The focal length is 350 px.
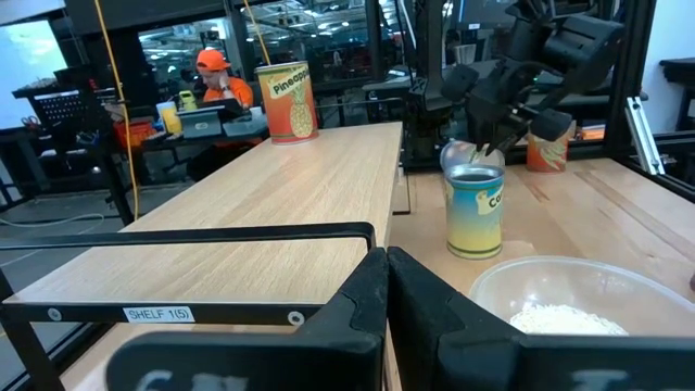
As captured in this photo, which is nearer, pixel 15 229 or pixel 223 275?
pixel 223 275

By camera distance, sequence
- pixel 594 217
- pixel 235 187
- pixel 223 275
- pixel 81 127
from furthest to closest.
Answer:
pixel 81 127 → pixel 594 217 → pixel 235 187 → pixel 223 275

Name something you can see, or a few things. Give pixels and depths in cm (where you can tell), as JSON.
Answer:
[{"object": "pineapple label", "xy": [289, 103], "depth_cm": 44.9}, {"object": "person", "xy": [212, 75]}]

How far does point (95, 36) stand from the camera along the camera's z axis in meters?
3.063

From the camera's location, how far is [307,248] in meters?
0.190

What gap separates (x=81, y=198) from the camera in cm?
356.0

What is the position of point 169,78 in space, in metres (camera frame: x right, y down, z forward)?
(-1.748, -1.162, 3.376)

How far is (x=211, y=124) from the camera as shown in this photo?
2037 millimetres

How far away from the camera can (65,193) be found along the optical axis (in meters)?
3.702

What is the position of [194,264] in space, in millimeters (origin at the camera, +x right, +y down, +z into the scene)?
(-84, 36, 189)

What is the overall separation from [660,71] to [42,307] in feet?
13.589

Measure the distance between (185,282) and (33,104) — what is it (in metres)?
2.420

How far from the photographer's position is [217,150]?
2333 millimetres

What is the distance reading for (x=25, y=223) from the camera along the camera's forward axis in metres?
3.073

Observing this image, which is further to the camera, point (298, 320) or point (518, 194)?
point (518, 194)

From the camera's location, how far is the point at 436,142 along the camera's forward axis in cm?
73.0

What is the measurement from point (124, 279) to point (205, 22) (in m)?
3.697

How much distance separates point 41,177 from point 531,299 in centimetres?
453.7
